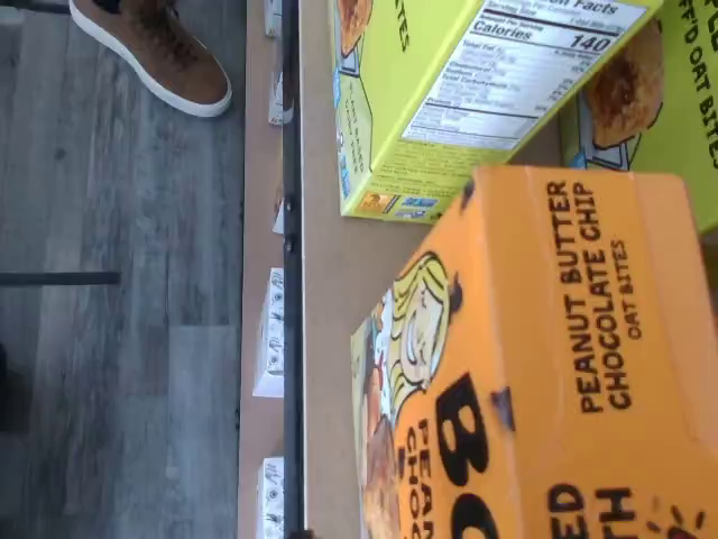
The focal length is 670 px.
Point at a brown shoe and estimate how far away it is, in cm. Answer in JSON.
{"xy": [181, 72], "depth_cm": 104.6}
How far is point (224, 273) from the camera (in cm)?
101.9
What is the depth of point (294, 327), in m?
0.298
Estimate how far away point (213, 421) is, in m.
0.945
